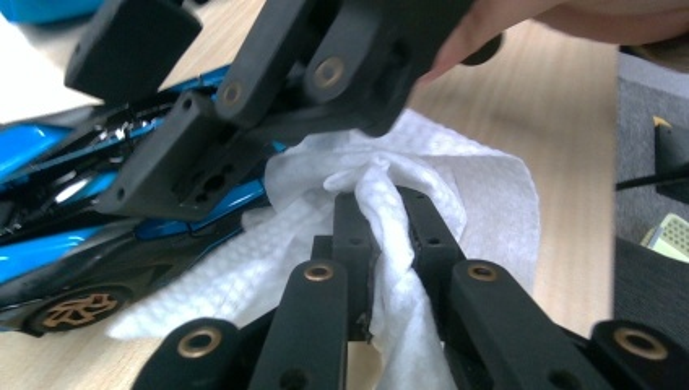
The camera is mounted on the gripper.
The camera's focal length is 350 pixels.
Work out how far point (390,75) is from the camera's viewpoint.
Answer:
6.4 cm
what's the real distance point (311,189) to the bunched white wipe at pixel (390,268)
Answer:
3.6 cm
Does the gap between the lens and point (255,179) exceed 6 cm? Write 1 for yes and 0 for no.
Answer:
1
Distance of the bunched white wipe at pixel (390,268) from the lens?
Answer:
7.4 cm
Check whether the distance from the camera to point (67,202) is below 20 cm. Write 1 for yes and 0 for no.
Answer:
1
